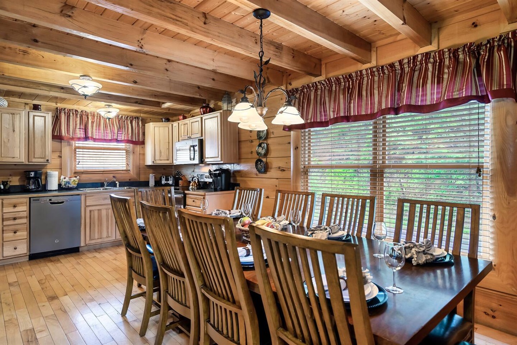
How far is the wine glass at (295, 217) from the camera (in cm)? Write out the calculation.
Edge pixels: (295, 209), (295, 226)
Physical size ~ 11.6 cm
Size in pixels = 226 - 209 = 17 px
Focal length ~ 290 px
Depth = focal length * physical size / size in pixels = 290 * 11.6 / 17 = 197.9 cm
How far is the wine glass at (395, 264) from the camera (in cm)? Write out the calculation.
Edge pixels: (394, 242), (394, 293)
Physical size ~ 21.8 cm
Size in pixels = 293 - 242 = 51 px
Depth = focal length * physical size / size in pixels = 290 * 21.8 / 51 = 124.0 cm
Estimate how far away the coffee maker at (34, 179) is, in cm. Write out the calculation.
Edge pixels: (32, 170), (32, 191)
Physical size ~ 31.7 cm
Size in pixels = 191 - 170 = 21 px
Depth = focal length * physical size / size in pixels = 290 * 31.7 / 21 = 437.8 cm
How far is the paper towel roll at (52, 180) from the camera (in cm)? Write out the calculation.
Edge pixels: (52, 170), (52, 190)
Physical size ~ 30.0 cm
Size in pixels = 190 - 170 = 20 px
Depth = focal length * physical size / size in pixels = 290 * 30.0 / 20 = 435.0 cm
